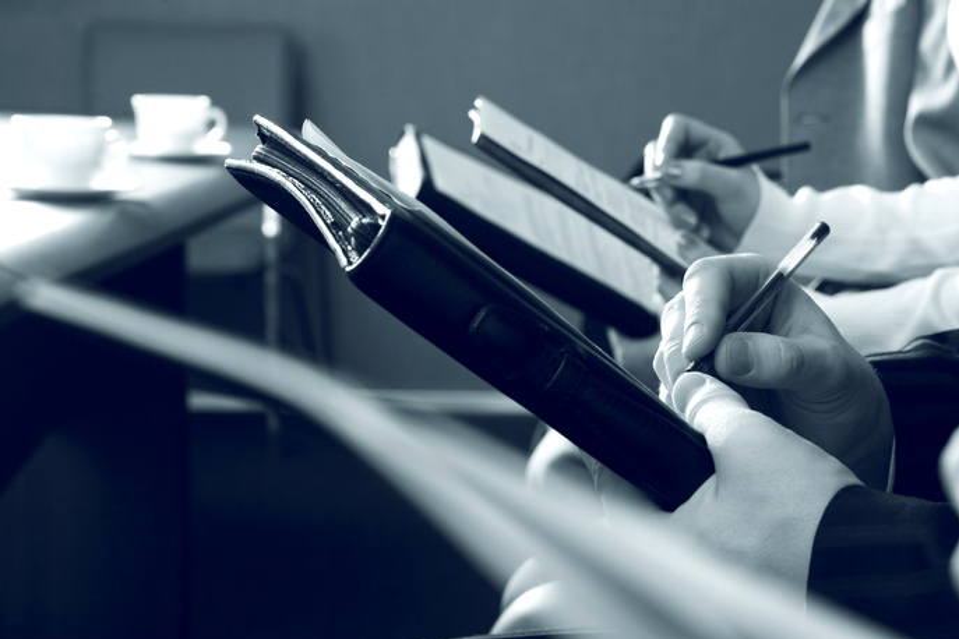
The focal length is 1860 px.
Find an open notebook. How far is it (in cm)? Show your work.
Location: (473, 310)
Endpoints: (256, 126), (700, 482)
Size in pixels = √((700 − 256)² + (482 − 126)²) = 569 px
Real size ≈ 22.0 cm
Depth = focal length × real size ÷ size in pixels = 1860 × 22.0 ÷ 569 = 71.9 cm
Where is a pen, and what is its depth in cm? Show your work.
Location: (729, 162)
Endpoints: (630, 184), (810, 144)
Size in pixels = √((810 − 630)² + (184 − 144)²) = 184 px
Real size ≈ 12.5 cm
Depth = focal length × real size ÷ size in pixels = 1860 × 12.5 ÷ 184 = 126.4 cm
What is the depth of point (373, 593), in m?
1.682
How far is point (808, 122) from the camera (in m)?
1.546
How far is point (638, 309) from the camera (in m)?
1.190
